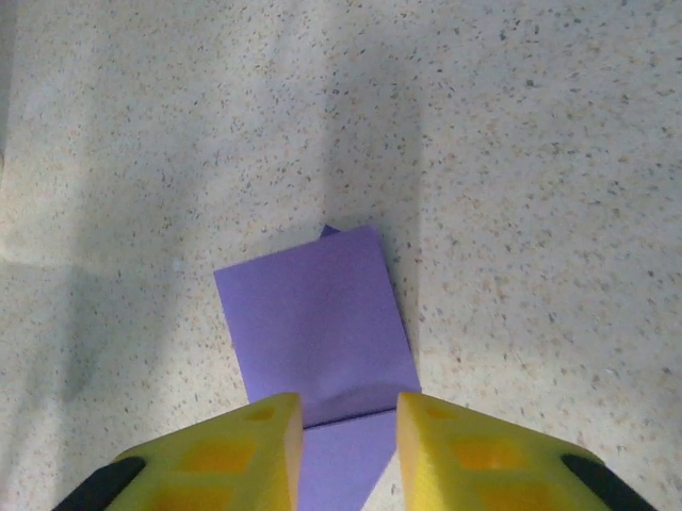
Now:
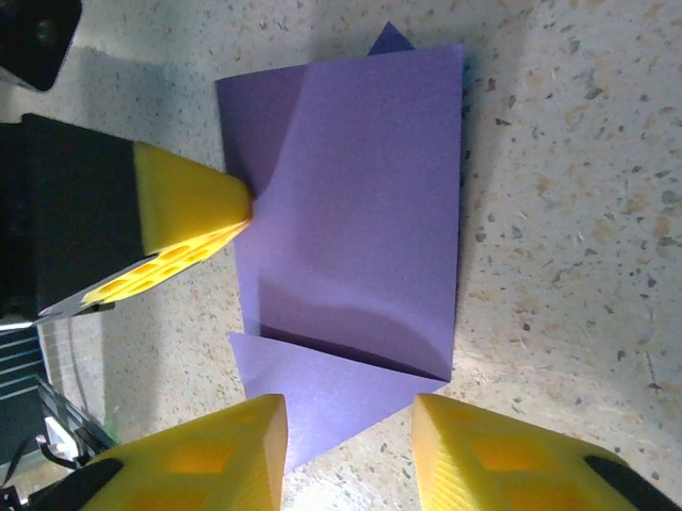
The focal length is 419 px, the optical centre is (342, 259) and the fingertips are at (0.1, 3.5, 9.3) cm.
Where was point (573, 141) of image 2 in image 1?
[452, 263]
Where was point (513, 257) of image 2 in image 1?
[441, 324]
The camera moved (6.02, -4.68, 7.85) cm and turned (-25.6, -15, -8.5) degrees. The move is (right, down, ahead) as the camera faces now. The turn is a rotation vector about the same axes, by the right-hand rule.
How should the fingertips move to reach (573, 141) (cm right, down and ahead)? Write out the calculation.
In image 1: (452, 263)
Lens distortion: small
Corrected for the turn = (452, 263) rotated by (25.6, 15, 8.5) degrees = (615, 81)
Disparity in y = 81 - 141 = -60 px
Pixels from centre = 81 - 259 = -178 px
Depth = (focal length · move down - pixels from centre · move ahead) / disparity = (419 · (-4.68) - (-178) · 7.85) / (-60) = (-1960.92 - (-1397.3)) / (-60) = -563.62 / (-60) = 9.4 cm
Right of the camera = (x - centre x) · depth / focal length = (573 - 342) · 9.4 / 419 = 5.2 cm
Down from the camera = (y - centre y) · depth / focal length = (141 - 259) · 9.4 / 419 = -2.6 cm
Offset = (right, down, depth) - fingertips = (5.2, -2.6, 9.4) - (0.1, 3.5, 9.3) = (5.1, -6.1, 0.1) cm
Is that point where the fingertips would close? no
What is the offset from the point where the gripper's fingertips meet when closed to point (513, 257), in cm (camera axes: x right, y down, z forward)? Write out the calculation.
In image 1: (441, 324)
Lens distortion: small
Corrected for the turn = (441, 324) rotated by (25.6, 15, 8.5) degrees = (576, 154)
Disparity in y = 154 - 257 = -103 px
Pixels from centre = 154 - 259 = -105 px
Depth = (focal length · move down - pixels from centre · move ahead) / disparity = (419 · (-4.68) - (-105) · 7.85) / (-103) = (-1960.92 - (-824.25)) / (-103) = -1136.67 / (-103) = 11.0 cm
Right of the camera = (x - centre x) · depth / focal length = (513 - 342) · 11.0 / 419 = 4.5 cm
Down from the camera = (y - centre y) · depth / focal length = (257 - 259) · 11.0 / 419 = -0.1 cm
Offset = (right, down, depth) - fingertips = (4.5, -0.1, 11.0) - (0.1, 3.5, 9.3) = (4.4, -3.6, 1.7) cm
Is that point where the fingertips would close? no
